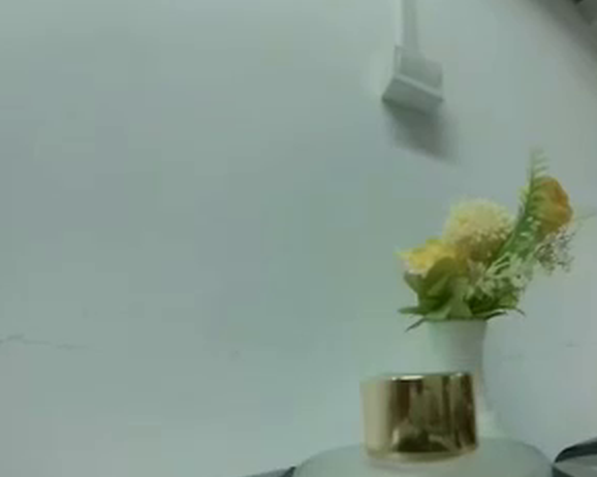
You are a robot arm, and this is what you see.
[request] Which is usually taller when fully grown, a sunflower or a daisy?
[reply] A sunflower
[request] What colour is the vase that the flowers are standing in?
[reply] The vase is white.
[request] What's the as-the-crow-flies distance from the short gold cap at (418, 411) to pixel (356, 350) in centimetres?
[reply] 25.9
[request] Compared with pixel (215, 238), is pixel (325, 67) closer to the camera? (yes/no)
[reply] no
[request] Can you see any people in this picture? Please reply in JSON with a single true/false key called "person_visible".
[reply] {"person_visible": false}
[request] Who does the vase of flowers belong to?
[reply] I can't tell from the photo who owns the vase of flowers.
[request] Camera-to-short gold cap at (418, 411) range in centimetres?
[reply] 6.0
